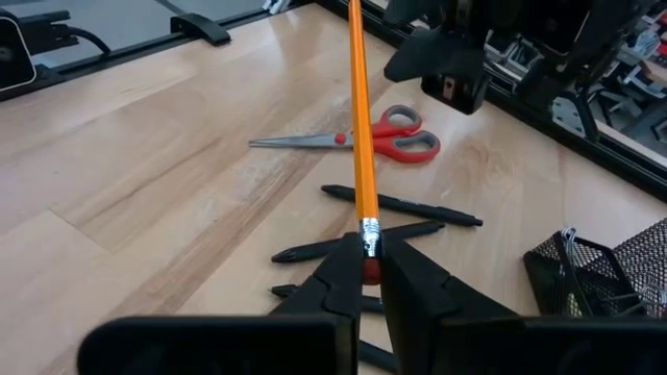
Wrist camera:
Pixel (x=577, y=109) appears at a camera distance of 46.0 centimeters.
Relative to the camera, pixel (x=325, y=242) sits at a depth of 22.7 centimeters.
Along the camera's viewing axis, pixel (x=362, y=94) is 14.5 centimeters out.
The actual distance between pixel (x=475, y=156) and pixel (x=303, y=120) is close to 19.5 centimeters.
